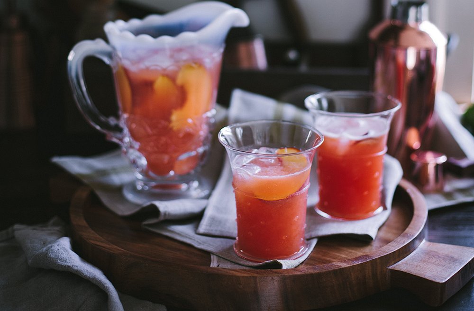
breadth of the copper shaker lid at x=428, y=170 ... 0.033 metres.
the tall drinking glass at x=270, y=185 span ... 0.117 metres.
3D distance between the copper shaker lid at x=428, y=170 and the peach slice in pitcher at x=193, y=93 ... 0.267 metres.
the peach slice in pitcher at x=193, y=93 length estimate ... 0.064 metres.
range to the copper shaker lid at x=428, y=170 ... 0.957 metres.
